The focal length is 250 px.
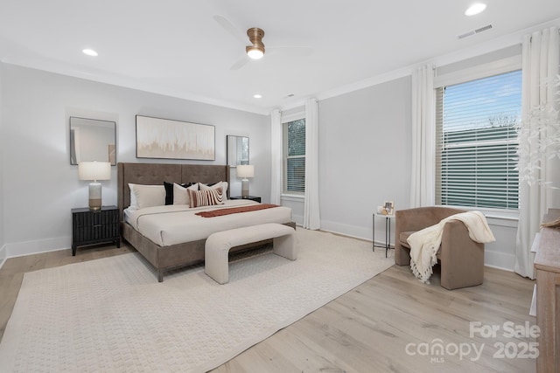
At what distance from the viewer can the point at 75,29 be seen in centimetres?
280

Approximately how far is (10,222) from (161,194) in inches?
76.6

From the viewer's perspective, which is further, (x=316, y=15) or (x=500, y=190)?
(x=500, y=190)

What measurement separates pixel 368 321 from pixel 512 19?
3.44m

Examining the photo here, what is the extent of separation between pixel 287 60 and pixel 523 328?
150 inches

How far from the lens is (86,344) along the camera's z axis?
1.75 meters

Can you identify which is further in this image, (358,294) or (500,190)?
(500,190)

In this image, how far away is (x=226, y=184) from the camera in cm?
520

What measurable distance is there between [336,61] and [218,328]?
3644 millimetres

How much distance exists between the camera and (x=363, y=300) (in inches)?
93.4

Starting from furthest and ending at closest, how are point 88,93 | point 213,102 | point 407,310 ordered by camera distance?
point 213,102
point 88,93
point 407,310

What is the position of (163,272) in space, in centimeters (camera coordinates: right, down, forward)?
(-130, 96, 279)

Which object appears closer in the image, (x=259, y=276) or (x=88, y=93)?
(x=259, y=276)

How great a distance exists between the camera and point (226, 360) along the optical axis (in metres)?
1.61

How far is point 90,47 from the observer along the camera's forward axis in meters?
3.21

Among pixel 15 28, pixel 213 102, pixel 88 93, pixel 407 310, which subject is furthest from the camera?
pixel 213 102

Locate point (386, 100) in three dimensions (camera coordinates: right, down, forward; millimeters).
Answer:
(1770, -1442, 4160)

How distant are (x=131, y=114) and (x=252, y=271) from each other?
3529 mm

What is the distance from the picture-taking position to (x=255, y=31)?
2.75 meters

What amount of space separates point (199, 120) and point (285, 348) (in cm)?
467

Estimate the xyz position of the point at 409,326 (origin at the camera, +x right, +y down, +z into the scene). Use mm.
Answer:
(1023, 1102, 1968)

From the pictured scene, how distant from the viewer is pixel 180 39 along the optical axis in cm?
303

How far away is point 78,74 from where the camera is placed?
3.90 metres
